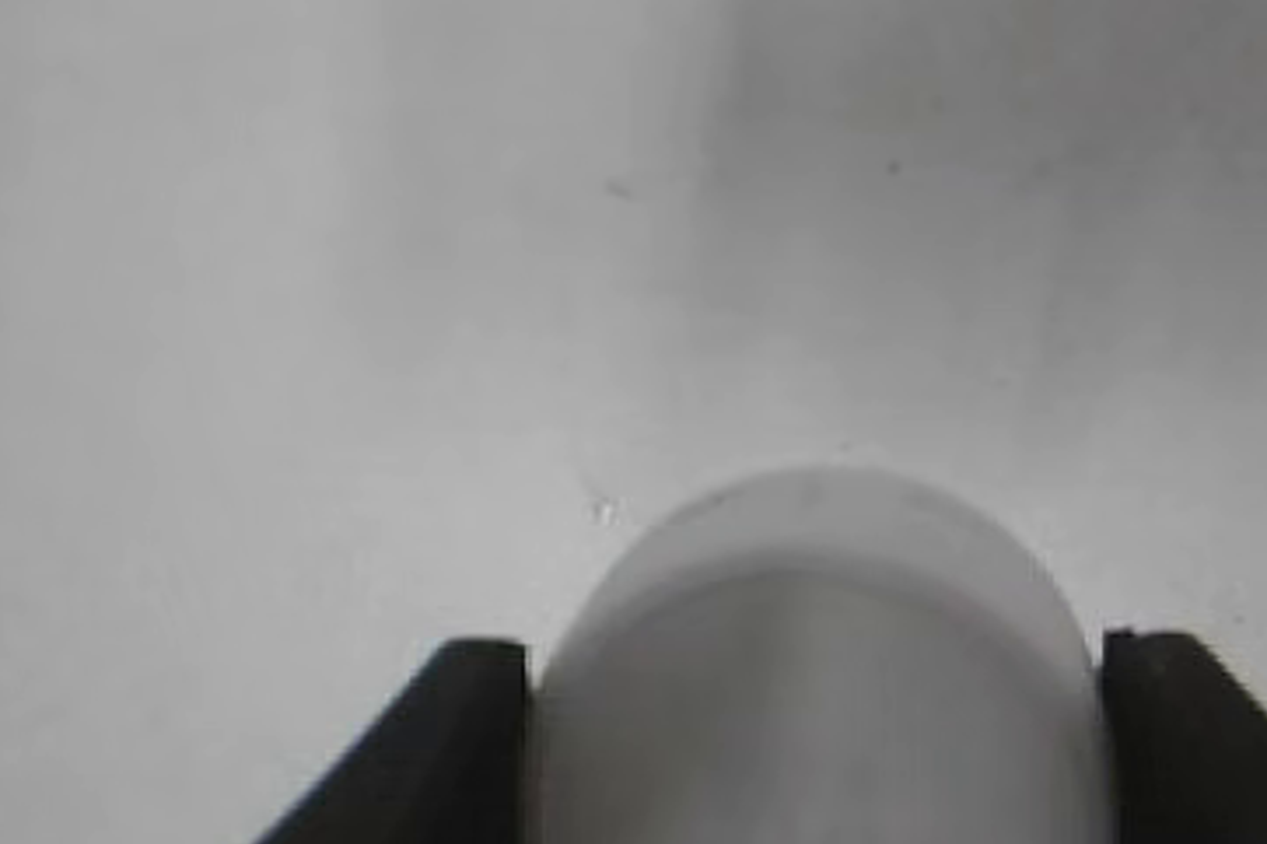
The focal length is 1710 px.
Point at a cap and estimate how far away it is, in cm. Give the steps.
Pixel: (817, 782)
Edges: (526, 782), (1107, 782)
Size in pixels = 1107 − 526 = 581 px
Physical size ≈ 3.5 cm
Distance from the camera = focal length × physical size / size in pixels = 1710 × 3.5 / 581 = 10.3 cm
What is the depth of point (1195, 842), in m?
0.10
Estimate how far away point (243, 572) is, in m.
0.17
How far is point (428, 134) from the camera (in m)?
0.16
